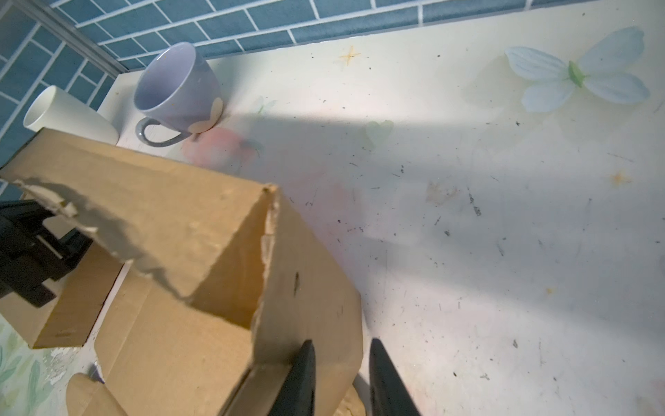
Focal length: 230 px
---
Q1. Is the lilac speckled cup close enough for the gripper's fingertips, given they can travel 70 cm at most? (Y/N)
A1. Y

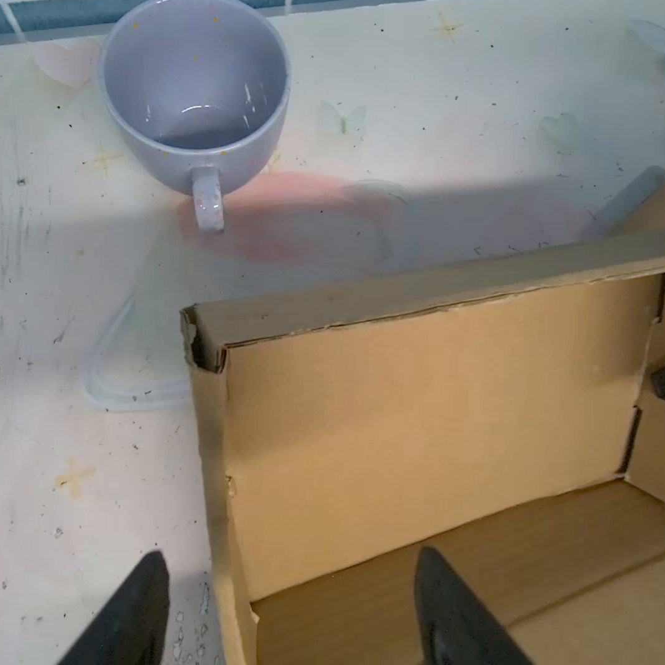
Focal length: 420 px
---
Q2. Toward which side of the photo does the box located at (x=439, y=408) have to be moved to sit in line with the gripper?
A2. Left

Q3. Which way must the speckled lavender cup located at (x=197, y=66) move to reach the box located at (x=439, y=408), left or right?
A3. Right

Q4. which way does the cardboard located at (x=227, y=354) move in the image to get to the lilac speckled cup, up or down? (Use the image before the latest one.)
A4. Up

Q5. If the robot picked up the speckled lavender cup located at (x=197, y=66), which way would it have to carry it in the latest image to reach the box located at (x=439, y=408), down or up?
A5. Down

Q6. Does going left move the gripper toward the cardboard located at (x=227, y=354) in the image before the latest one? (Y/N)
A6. Y

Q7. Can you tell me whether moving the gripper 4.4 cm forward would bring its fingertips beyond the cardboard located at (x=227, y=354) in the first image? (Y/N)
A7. N

